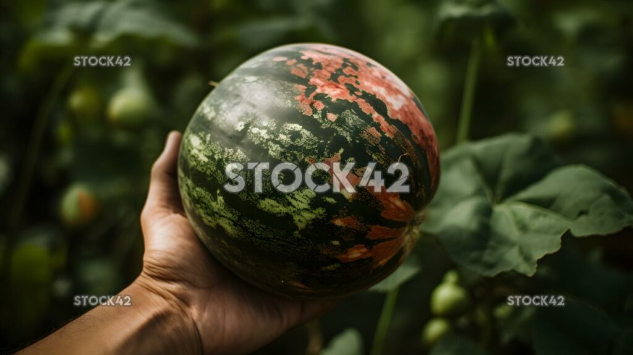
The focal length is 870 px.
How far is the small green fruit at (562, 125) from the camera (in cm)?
78.7
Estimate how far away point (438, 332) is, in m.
0.657
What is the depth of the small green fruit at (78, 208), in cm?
79.2
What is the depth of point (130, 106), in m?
0.752
